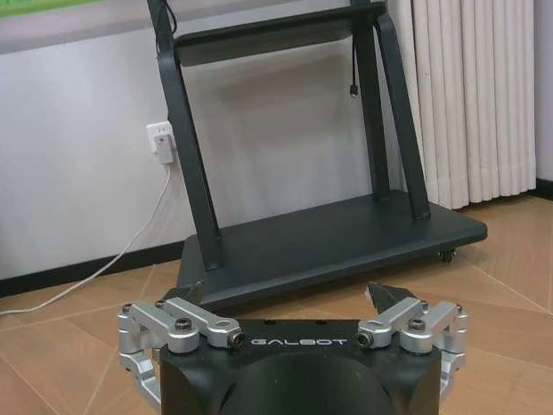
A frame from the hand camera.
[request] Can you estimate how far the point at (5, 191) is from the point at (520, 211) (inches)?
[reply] 60.3
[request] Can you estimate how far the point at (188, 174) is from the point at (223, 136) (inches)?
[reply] 12.6
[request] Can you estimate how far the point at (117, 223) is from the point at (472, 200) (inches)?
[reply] 43.7
